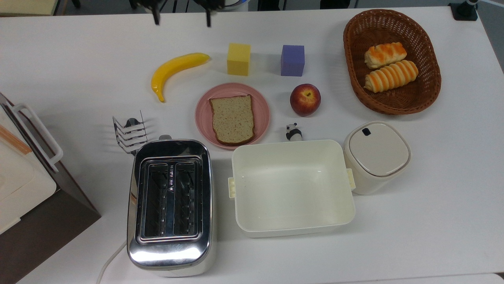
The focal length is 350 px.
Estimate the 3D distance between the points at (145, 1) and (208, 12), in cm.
10.6
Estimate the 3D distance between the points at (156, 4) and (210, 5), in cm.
9.9
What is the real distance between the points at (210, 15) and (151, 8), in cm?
10.0
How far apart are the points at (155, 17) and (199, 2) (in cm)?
9.2
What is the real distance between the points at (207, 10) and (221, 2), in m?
0.031
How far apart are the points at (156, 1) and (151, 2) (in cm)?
1.3
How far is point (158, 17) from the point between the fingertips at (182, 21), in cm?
4.4
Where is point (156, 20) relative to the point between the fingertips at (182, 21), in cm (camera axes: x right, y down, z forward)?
-4.4, 0.4, -1.5
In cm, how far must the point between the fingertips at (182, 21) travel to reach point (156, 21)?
4.8
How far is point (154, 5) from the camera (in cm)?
61.0
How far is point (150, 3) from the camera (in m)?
0.593
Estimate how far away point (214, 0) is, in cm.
58.4
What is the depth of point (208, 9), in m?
0.601
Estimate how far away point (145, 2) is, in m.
0.597
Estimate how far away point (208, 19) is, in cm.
62.8
